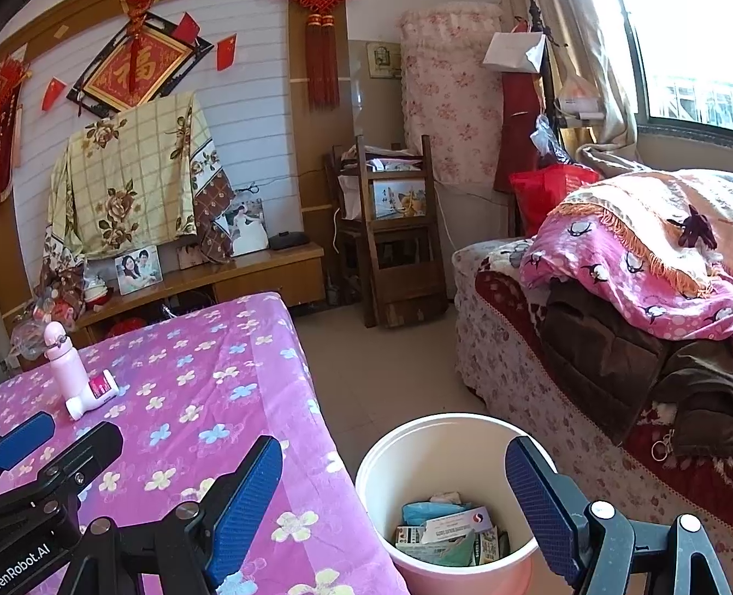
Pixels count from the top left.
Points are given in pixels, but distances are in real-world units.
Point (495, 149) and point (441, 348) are 1.0 metres apart.
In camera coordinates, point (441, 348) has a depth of 1.4 metres.
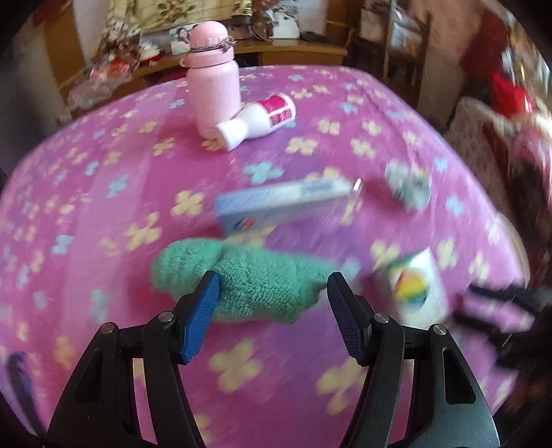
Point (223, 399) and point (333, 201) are 0.2 metres apart.
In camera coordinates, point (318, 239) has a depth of 0.2 metres.
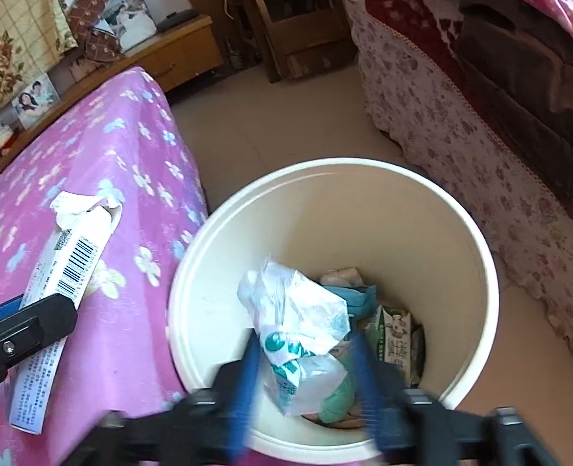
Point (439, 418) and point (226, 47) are 1.8 metres apart.
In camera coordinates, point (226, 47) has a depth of 1.4 metres.
